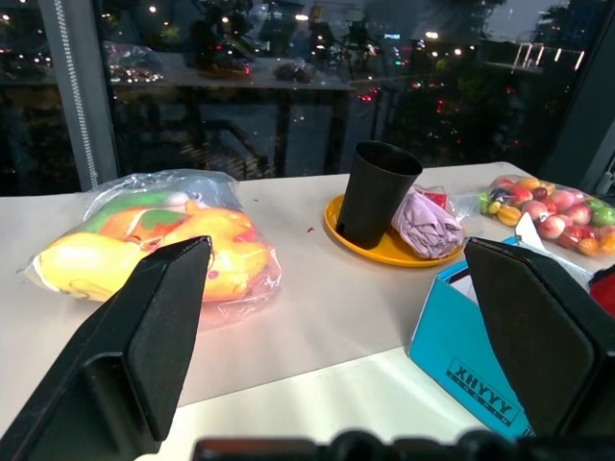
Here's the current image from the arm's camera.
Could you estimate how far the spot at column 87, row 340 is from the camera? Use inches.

~2.4 inches

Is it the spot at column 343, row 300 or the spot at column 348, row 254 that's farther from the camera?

the spot at column 348, row 254

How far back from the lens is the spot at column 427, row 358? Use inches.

~12.4 inches

